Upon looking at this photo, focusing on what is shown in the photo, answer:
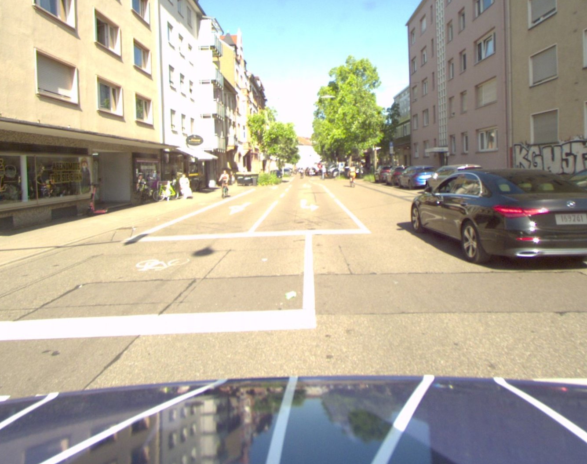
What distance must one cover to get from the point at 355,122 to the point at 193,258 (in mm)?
37135

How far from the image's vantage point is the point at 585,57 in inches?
570

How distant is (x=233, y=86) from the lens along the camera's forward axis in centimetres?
4306

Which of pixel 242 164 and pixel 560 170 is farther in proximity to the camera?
pixel 242 164

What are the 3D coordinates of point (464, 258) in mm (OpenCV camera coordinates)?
(2984, 435, 7103)

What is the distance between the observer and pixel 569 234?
4555 millimetres

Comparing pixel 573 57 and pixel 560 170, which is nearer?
pixel 573 57

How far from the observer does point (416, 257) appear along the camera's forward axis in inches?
287

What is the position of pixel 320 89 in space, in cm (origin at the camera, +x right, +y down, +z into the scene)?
(415, -2237, 6048)

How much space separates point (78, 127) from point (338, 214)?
10018mm

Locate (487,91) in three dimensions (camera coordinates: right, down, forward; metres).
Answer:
(11.58, -8.38, 22.89)

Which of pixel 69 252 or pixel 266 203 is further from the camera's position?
pixel 266 203

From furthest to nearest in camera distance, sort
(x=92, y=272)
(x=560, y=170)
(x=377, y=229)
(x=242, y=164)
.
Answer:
(x=242, y=164) > (x=560, y=170) > (x=377, y=229) > (x=92, y=272)

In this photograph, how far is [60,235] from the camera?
11131 millimetres

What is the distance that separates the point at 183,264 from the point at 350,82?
1786 inches

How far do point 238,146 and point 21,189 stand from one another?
30.3 meters

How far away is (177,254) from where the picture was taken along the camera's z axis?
8.41 metres

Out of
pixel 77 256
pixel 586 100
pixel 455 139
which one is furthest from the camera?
pixel 455 139

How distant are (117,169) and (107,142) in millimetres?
3388

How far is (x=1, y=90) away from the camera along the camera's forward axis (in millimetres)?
10678

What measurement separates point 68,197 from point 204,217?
4.85 meters

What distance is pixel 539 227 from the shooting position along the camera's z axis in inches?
184

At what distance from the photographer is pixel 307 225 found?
11477 mm
